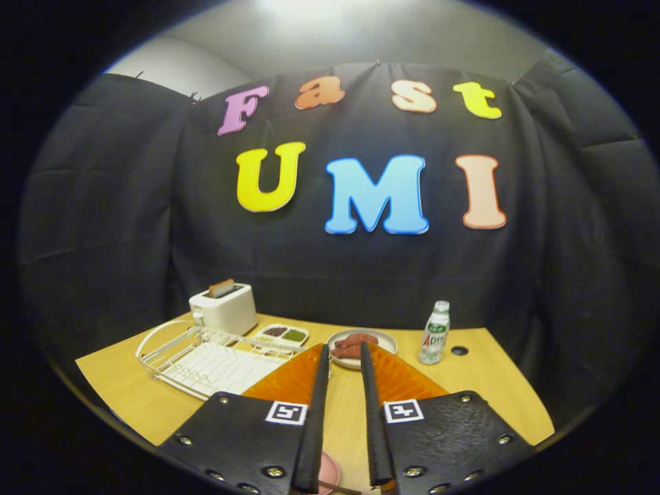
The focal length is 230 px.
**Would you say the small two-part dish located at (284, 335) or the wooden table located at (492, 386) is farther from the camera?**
Looks like the small two-part dish.

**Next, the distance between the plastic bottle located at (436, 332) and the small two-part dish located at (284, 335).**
The distance is about 42.5 centimeters.

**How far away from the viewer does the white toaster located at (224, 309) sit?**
I'd estimate 54.6 centimeters.

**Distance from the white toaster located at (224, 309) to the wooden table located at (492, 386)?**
I'd say 70.1 centimeters.

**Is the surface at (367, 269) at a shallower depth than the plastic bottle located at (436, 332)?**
no

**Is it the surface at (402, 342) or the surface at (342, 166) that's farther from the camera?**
The surface at (342, 166).

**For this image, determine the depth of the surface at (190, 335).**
It's roughly 52.2 centimeters from the lens.

